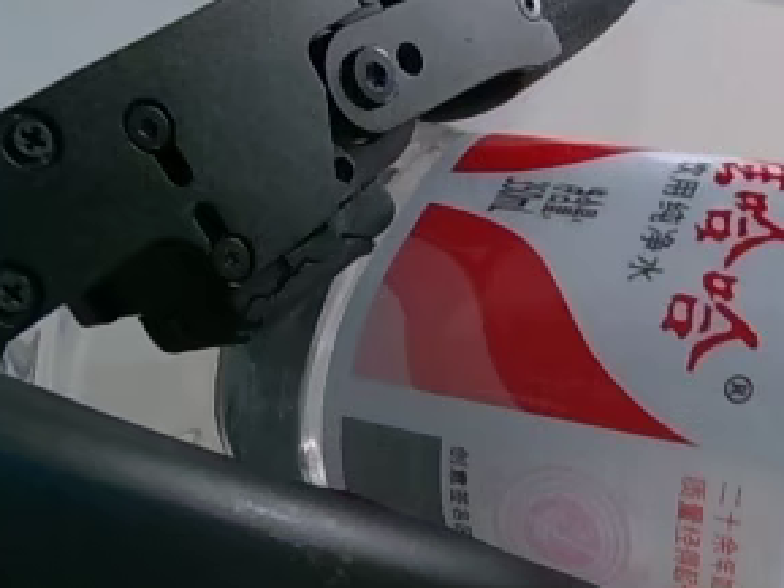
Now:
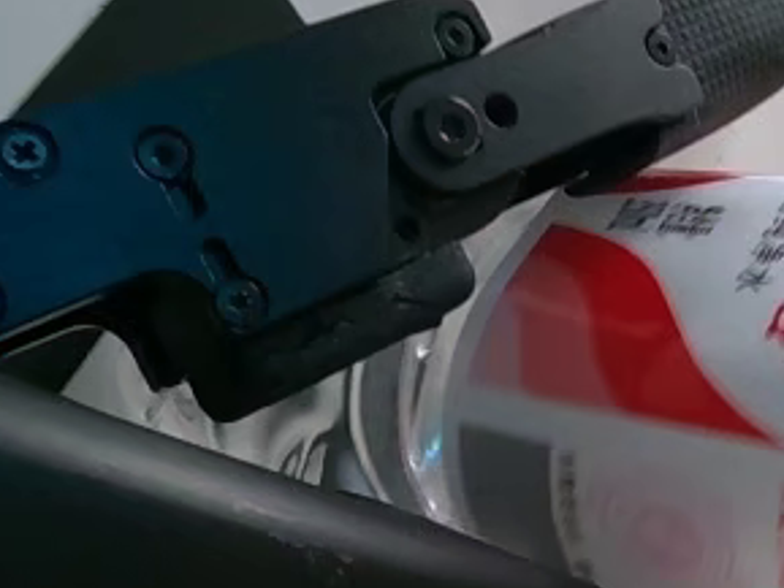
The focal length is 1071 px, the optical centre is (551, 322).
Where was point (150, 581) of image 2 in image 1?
on the gripper
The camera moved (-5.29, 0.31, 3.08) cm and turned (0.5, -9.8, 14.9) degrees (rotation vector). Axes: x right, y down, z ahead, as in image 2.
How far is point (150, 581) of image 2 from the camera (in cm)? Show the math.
In image 1: it moves with the camera, so can't triangulate
Depth ~ 5.6 cm
